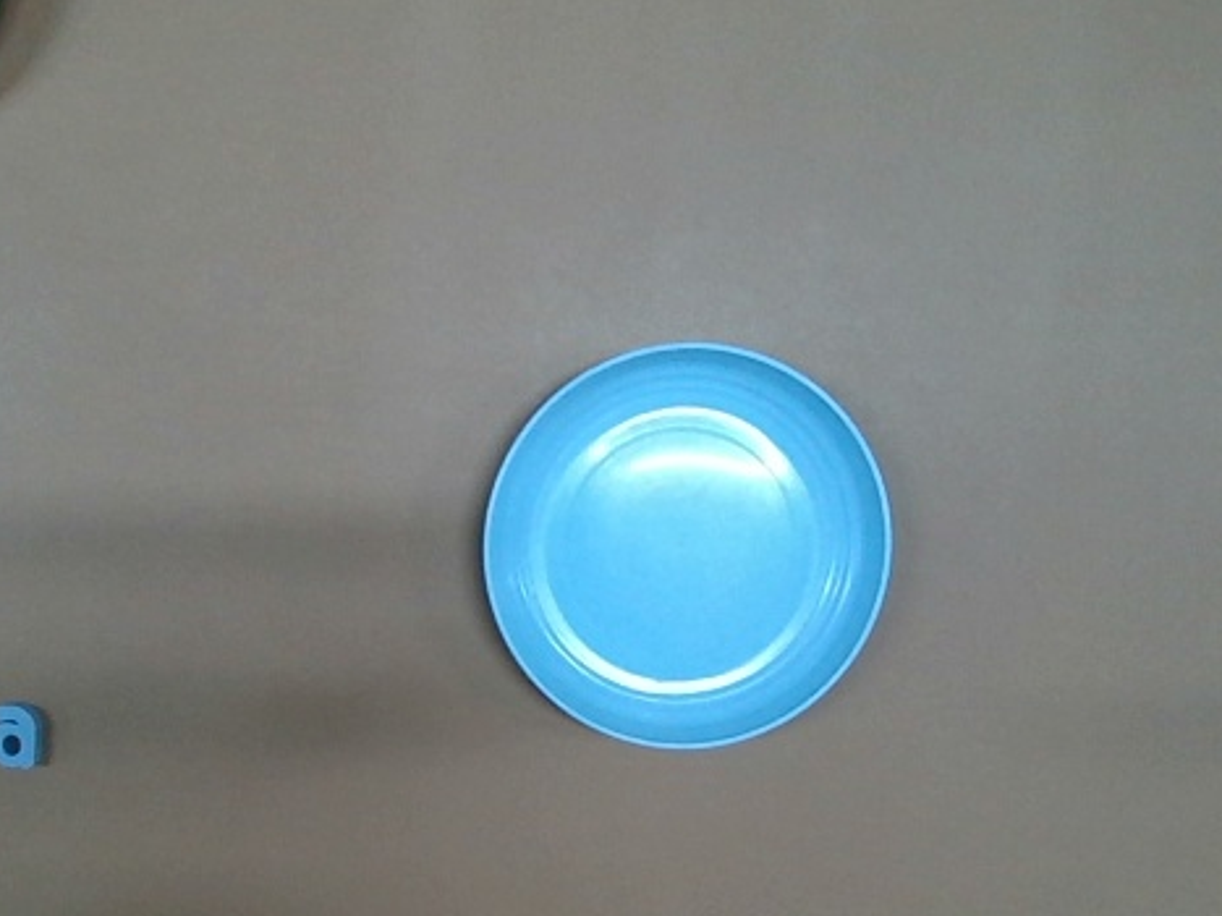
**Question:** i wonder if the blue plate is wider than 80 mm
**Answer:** yes

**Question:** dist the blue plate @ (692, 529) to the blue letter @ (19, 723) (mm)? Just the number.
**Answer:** 355

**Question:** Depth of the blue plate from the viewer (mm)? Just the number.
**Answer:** 505

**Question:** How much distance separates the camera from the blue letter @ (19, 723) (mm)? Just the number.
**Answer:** 515

